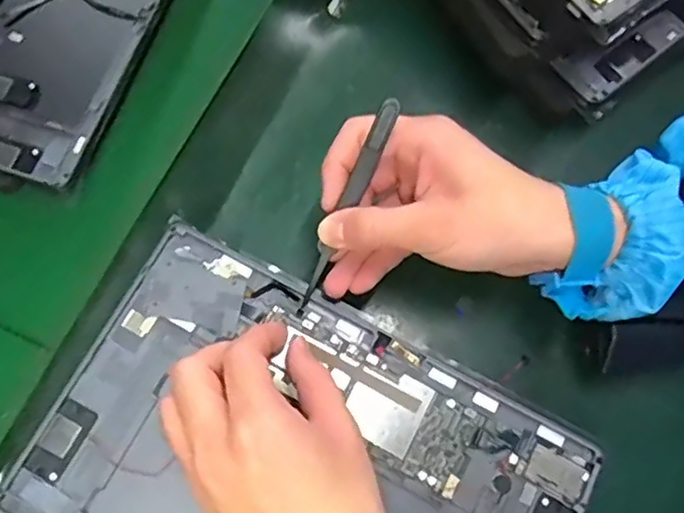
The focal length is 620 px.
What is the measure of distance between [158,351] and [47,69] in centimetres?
20.4

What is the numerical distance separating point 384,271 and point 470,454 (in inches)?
4.02

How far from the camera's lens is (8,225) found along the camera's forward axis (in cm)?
37.2

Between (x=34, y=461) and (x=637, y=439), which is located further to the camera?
(x=637, y=439)

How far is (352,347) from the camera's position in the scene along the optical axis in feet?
1.070

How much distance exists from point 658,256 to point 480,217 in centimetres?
8.3

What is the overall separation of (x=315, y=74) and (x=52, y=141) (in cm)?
16.6

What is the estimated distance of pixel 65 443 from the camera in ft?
1.003

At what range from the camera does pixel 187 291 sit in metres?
0.327

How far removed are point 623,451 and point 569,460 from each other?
5.8 centimetres

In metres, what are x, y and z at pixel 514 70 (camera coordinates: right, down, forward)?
(0.101, -0.109, 0.365)

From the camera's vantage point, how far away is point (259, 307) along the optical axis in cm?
33.0

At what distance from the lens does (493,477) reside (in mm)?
314

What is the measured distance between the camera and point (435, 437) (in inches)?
12.49

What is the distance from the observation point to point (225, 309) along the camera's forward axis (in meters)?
0.322

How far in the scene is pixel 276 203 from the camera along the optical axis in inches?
14.95

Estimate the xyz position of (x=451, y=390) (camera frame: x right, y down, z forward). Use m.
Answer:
(0.057, 0.070, 0.324)

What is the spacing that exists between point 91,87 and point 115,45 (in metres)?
0.033

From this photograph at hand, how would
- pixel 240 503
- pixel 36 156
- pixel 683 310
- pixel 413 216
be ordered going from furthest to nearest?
pixel 36 156
pixel 683 310
pixel 413 216
pixel 240 503

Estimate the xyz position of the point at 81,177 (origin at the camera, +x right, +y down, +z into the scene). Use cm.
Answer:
(-15.7, -4.7, 37.6)

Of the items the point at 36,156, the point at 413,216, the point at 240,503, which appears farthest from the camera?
the point at 36,156

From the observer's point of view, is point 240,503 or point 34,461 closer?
point 240,503

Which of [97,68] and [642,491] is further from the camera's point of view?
[97,68]
